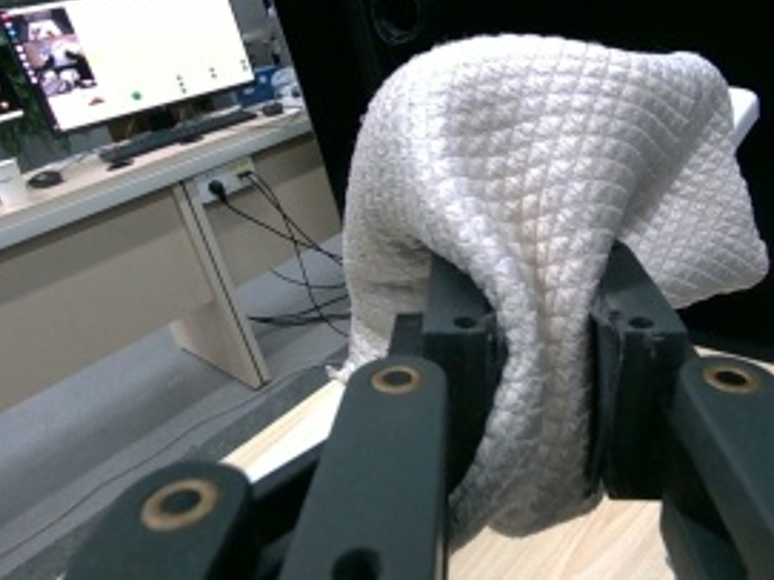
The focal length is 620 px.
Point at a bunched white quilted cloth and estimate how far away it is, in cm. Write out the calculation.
Position in the image: (544, 212)
Edge pixels: (540, 525), (566, 40)
Size in the image = sqrt((566 - 540)^2 + (525 - 40)^2) = 486 px
True size ≈ 7.3 cm
Distance = focal length * true size / size in the image = 620 * 7.3 / 486 = 9.3 cm
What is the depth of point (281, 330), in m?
2.196
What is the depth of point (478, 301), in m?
0.086
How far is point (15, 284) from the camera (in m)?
1.393
